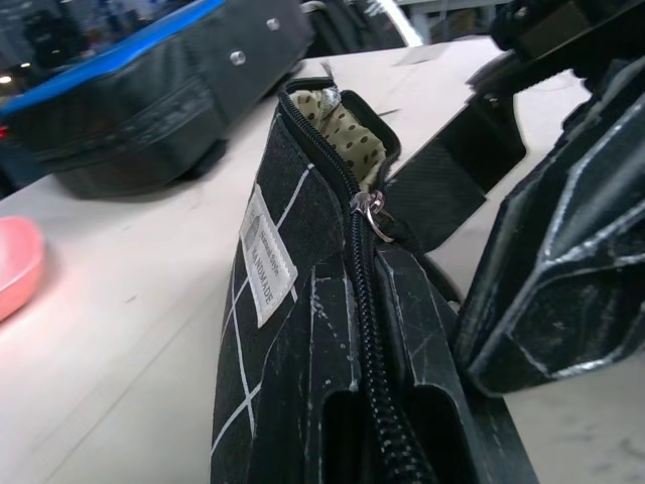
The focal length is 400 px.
Does the grid pouch located at (303, 334) sit beyond the 4.1 centimetres mark from the camera? True or false? true
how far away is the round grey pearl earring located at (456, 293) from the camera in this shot not found
